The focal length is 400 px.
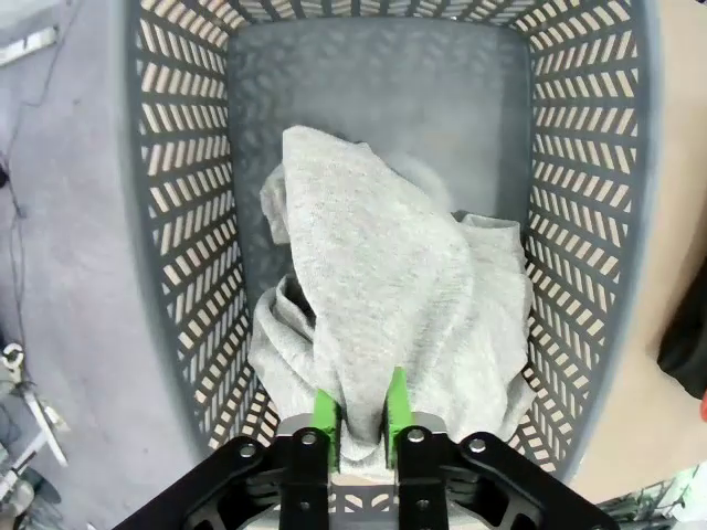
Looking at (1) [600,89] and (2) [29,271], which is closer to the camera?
(1) [600,89]

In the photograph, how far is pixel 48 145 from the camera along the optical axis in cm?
106.8

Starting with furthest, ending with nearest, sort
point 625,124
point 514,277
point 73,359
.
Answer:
1. point 73,359
2. point 514,277
3. point 625,124

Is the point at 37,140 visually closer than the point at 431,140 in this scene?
No

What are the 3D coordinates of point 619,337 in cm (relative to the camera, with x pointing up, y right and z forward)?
(-3.5, 12.9, 16.2)

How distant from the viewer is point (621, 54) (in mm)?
134

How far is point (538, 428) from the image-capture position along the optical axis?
241mm

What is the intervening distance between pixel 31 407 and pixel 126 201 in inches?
85.57

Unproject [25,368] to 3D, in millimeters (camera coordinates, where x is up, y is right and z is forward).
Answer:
(-491, -1572, 1407)

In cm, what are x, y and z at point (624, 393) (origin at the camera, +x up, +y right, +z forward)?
(-13.2, 28.1, 33.0)

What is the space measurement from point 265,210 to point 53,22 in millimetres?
1450

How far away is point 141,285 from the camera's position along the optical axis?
0.153 meters

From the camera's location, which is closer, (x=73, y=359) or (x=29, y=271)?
(x=29, y=271)

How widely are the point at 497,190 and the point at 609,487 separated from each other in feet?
1.437

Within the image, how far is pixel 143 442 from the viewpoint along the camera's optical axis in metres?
1.528

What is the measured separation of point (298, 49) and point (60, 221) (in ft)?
4.571

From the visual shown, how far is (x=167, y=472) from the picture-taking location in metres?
1.596

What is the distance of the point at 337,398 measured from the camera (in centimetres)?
12.3

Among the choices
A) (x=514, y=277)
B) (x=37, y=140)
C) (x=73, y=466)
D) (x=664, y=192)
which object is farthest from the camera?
(x=73, y=466)

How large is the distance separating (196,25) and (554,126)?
0.213 metres

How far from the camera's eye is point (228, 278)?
0.822ft

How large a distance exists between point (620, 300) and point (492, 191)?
0.408 ft

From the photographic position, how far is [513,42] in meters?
0.222
